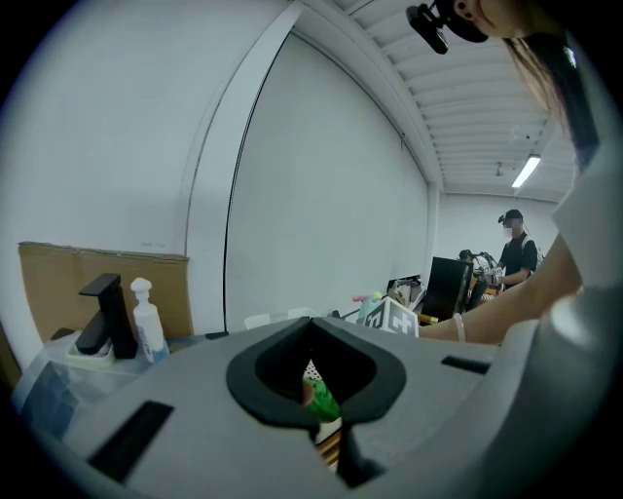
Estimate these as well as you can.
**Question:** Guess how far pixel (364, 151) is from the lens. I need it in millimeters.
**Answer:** 1021

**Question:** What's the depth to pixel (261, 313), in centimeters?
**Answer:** 65.5

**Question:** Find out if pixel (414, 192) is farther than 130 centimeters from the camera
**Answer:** Yes

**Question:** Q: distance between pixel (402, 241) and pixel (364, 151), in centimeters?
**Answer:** 124.5

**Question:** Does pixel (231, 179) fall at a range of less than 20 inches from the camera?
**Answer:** Yes

